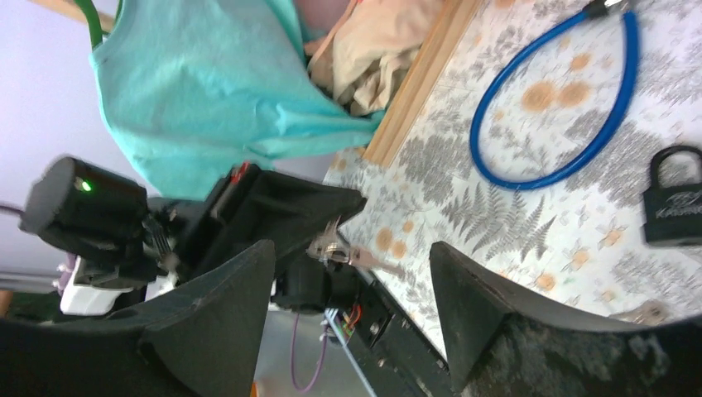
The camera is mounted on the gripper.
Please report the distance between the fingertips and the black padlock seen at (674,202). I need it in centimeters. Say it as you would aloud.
thirty centimetres

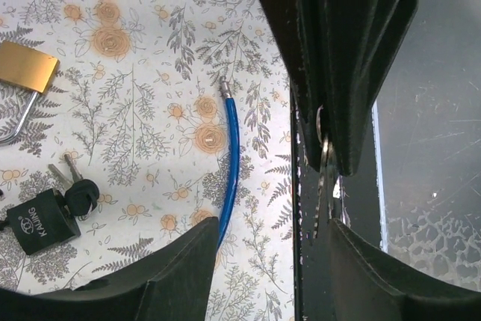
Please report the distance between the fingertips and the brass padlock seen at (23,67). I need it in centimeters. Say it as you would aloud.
thirty-eight centimetres

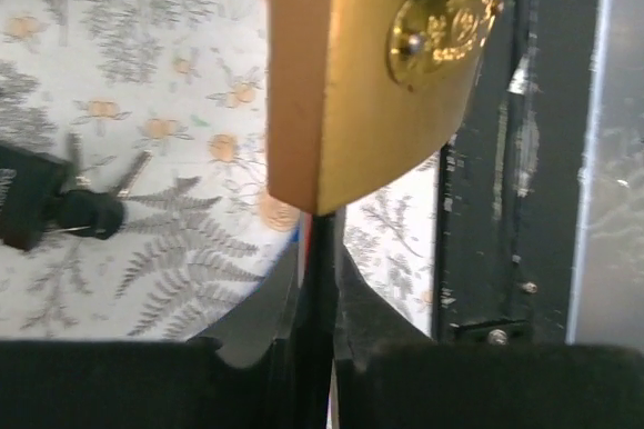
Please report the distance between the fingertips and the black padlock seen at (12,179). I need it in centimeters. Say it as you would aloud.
twenty-one centimetres

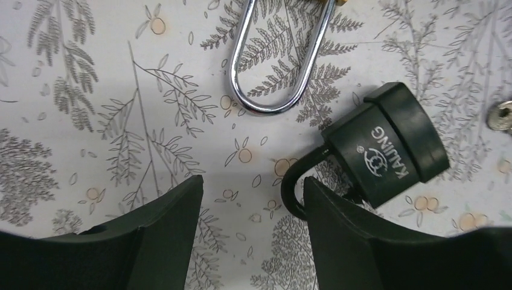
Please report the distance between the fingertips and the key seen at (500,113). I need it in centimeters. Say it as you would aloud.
sixteen centimetres

